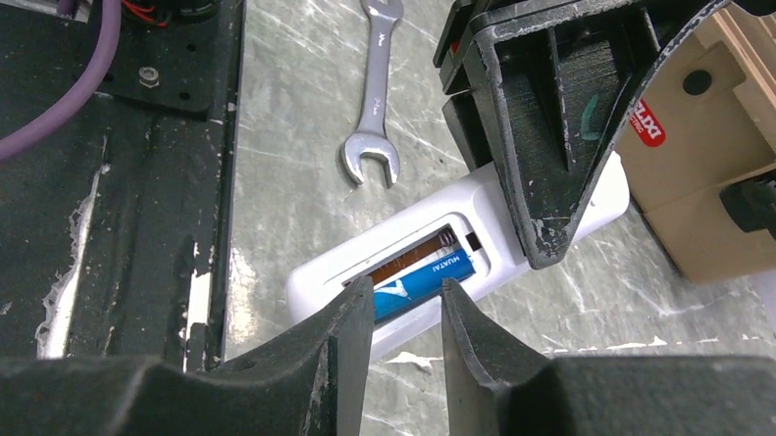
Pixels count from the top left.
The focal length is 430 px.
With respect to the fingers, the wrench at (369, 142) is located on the left.
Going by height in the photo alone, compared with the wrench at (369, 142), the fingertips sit lower.
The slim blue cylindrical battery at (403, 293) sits 0.003 m from the gripper's fingertips.
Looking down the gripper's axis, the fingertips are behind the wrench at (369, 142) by 0.186 m.
